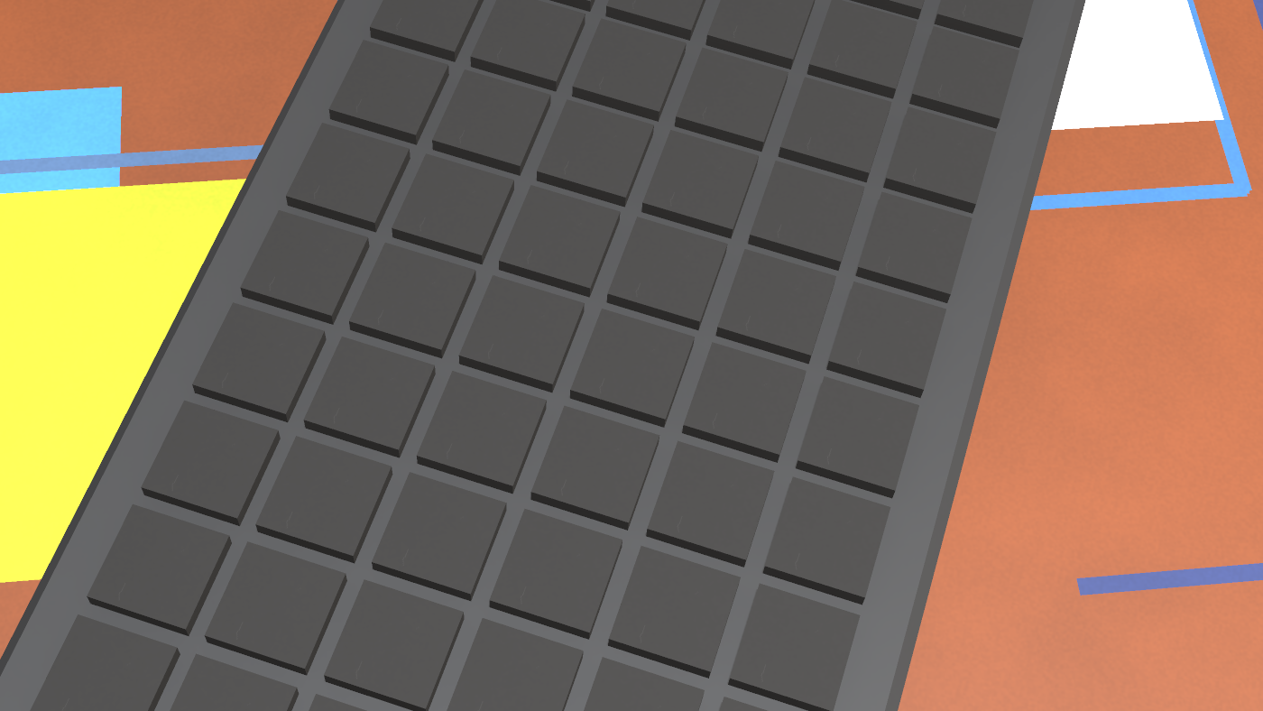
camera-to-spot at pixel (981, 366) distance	32 centimetres
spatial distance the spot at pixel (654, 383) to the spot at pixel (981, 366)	5 centimetres
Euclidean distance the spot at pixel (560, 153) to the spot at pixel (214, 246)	6 centimetres
